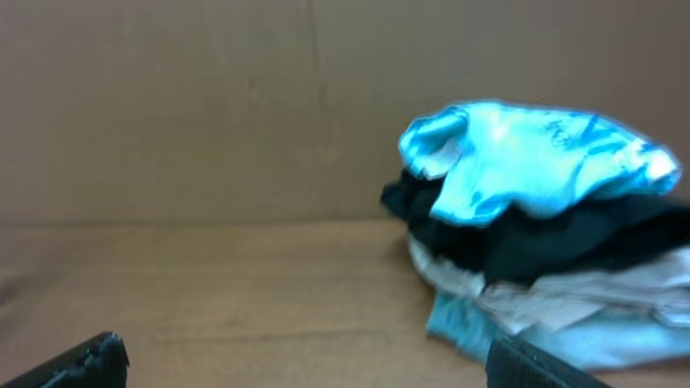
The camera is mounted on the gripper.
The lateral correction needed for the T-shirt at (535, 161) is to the right.
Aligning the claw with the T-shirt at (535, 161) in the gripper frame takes 20.0 cm to the right and 2.8 cm down.
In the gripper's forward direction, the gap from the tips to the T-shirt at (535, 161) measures 25.5 cm.
